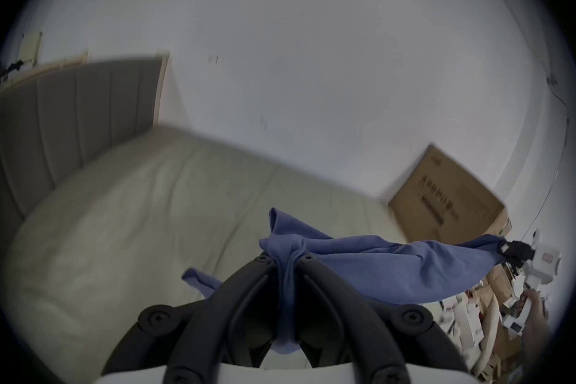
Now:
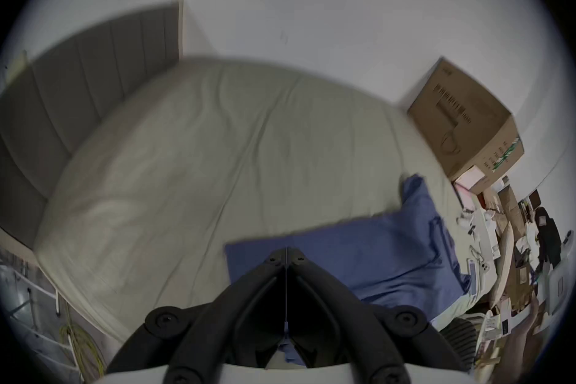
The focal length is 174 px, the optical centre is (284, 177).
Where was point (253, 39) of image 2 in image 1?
[230, 120]
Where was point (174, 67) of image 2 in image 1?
[145, 134]
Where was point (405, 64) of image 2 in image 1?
[390, 156]
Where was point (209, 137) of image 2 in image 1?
[148, 263]
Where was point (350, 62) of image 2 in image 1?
[332, 156]
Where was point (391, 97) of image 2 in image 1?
[371, 191]
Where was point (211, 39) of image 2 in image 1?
[188, 111]
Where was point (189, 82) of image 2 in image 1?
[149, 165]
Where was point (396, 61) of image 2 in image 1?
[381, 153]
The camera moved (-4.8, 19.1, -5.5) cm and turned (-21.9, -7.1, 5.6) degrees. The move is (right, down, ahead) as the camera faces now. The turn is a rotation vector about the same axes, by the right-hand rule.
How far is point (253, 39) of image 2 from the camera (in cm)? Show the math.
Match in image 1: (230, 120)
Lens distortion: too large to triangulate
Depth ≈ 72.3 cm
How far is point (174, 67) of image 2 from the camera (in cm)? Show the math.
Match in image 1: (145, 134)
Lens distortion: too large to triangulate
Depth ≈ 64.9 cm
